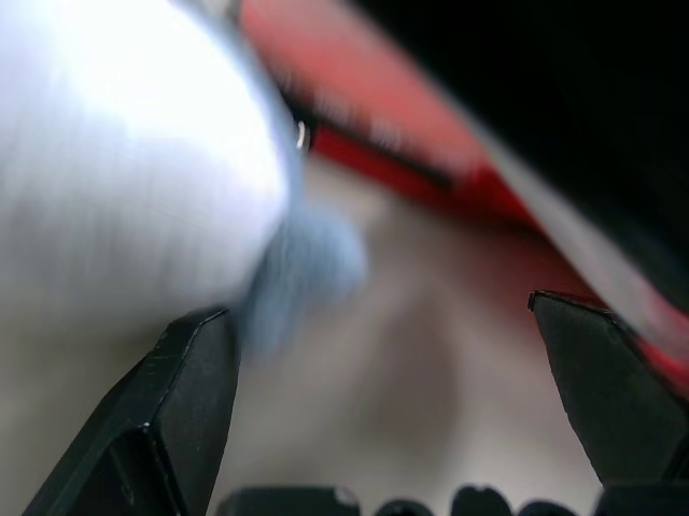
(1) How much is the distance from the surface at <160, 60> to the surface at <168, 339>?
Solution: About 1.9 inches
(2) Which of the surface at <376, 404> and the surface at <160, 60> is at the front, depth-wise?
Solution: The surface at <160, 60>
(3) Need depth of the surface at <98, 65> from the camera.
Solution: About 2.6 inches
(4) Estimate the distance that separates the surface at <44, 235> and the surface at <98, 65>.
Solution: About 1.1 inches
(5) how far away is the surface at <124, 220> from the camera in this shot
Solution: About 2.6 inches
(6) How far does the surface at <173, 292> lie from the point of view of this shot?
Solution: About 3.1 inches
